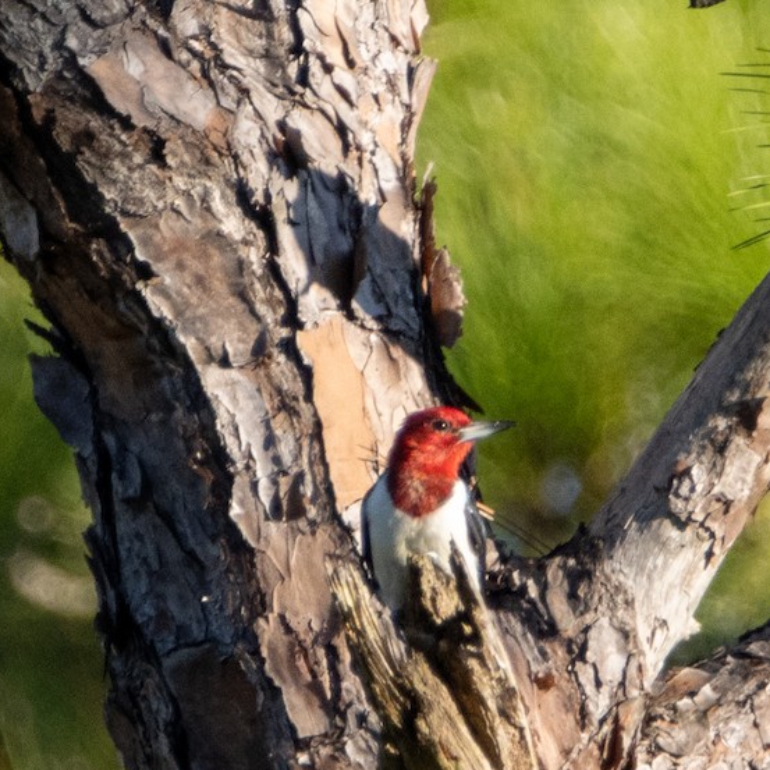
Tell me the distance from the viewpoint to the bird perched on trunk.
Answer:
The camera sees the bird perched on trunk at a depth of 1.32 m.
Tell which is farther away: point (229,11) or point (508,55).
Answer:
Of point (229,11) and point (508,55), the more distant from the viewpoint is point (508,55).
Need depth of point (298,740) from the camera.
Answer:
The camera sees point (298,740) at a depth of 1.21 m.
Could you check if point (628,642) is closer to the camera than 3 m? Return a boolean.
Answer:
True
